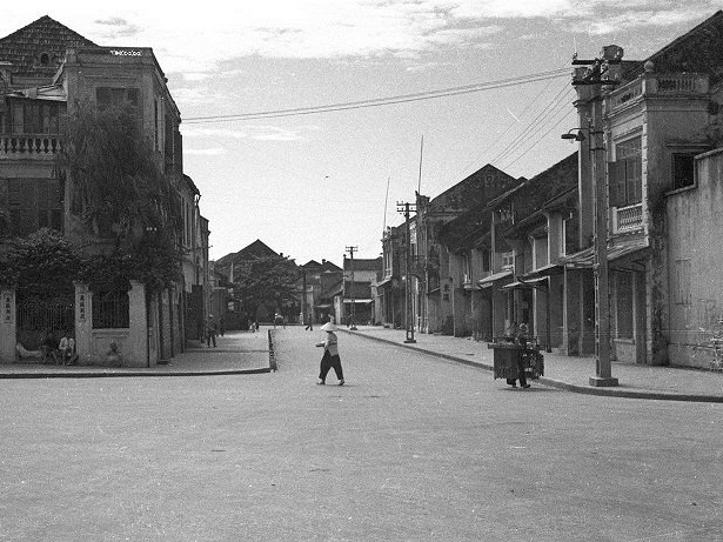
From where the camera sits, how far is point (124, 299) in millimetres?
32399

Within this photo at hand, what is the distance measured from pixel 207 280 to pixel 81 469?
54333 millimetres

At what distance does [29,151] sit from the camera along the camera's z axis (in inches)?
1294

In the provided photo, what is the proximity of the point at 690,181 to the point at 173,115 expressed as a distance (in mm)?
20641

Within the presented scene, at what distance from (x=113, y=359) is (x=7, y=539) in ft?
80.9

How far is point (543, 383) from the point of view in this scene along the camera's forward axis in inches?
957

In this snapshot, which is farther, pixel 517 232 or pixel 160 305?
pixel 517 232

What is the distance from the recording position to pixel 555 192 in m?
50.4

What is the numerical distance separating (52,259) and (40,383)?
24.5 ft

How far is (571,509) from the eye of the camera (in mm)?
8634

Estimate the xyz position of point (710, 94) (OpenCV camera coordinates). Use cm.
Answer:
(991, -501, 2961)

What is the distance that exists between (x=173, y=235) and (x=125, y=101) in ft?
14.8

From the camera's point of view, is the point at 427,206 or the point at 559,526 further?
the point at 427,206

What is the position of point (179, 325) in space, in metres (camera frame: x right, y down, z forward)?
(-7.40, 2.20, 42.15)

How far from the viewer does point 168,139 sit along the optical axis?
38620 mm

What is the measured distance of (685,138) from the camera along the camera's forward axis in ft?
95.7

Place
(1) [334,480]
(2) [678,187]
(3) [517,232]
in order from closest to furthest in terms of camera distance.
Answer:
(1) [334,480], (2) [678,187], (3) [517,232]

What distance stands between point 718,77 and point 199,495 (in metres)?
28.5

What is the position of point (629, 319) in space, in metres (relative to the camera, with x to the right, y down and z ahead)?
(8.08, 1.45, 31.42)

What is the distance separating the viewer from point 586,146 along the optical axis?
1439 inches

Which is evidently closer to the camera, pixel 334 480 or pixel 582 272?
pixel 334 480

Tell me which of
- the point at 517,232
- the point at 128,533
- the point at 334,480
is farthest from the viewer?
the point at 517,232

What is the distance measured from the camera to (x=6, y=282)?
103 feet
